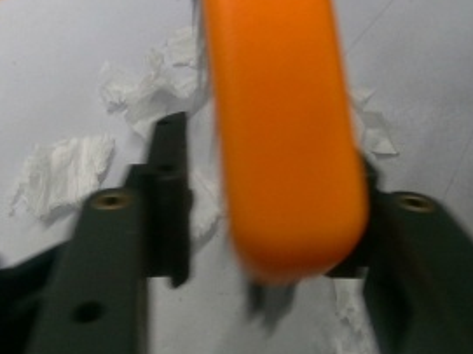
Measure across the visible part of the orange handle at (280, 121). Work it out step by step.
Physical size ~ 2.7 cm
Edges: (221, 130), (347, 113)
Size in pixels = sqrt((347 - 221)**2 + (130 - 113)**2) = 127 px
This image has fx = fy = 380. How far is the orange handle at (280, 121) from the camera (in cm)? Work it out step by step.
Depth = focal length * physical size / size in pixels = 380 * 2.7 / 127 = 8.1 cm
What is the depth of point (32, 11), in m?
0.328
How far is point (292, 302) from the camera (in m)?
0.159
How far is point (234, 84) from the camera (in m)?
0.078
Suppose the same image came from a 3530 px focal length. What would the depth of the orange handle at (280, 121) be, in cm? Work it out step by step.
Depth = focal length * physical size / size in pixels = 3530 * 2.7 / 127 = 75.0 cm
